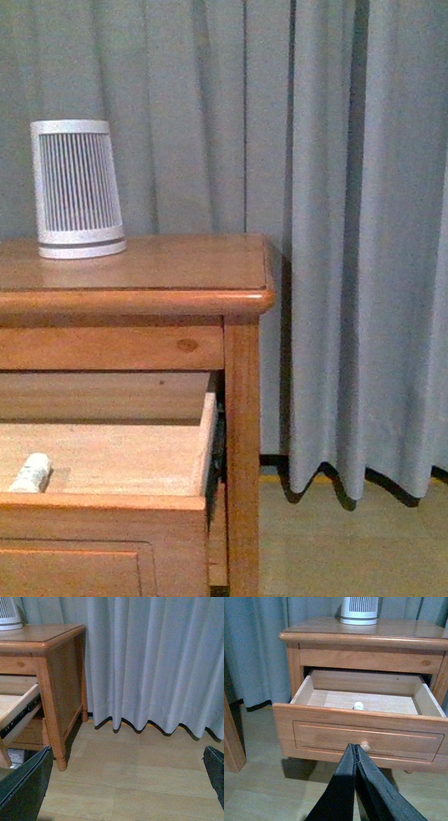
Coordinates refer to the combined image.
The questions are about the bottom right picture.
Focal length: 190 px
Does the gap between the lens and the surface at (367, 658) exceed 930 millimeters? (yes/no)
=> no
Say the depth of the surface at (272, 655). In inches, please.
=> 35.0 inches
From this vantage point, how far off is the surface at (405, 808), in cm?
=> 6.0 centimeters
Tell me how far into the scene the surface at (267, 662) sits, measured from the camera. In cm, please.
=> 93.4 centimeters
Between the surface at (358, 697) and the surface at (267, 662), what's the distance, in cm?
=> 56.4 centimeters
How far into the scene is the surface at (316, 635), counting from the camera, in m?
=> 0.482 meters
